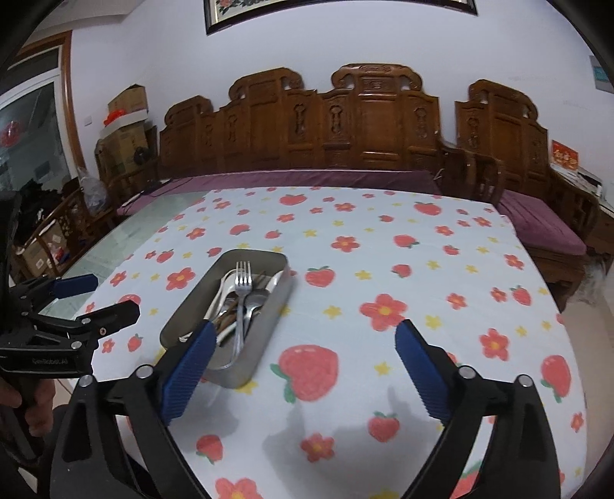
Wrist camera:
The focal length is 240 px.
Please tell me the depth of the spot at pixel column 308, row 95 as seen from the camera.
115.9 centimetres.
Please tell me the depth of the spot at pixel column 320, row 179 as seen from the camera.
113.9 centimetres.
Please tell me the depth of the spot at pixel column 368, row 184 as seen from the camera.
103.0 centimetres.
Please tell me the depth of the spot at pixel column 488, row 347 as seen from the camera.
23.9 centimetres.
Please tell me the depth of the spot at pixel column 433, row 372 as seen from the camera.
7.2 centimetres.
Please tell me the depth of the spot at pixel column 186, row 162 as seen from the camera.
159.0 centimetres.
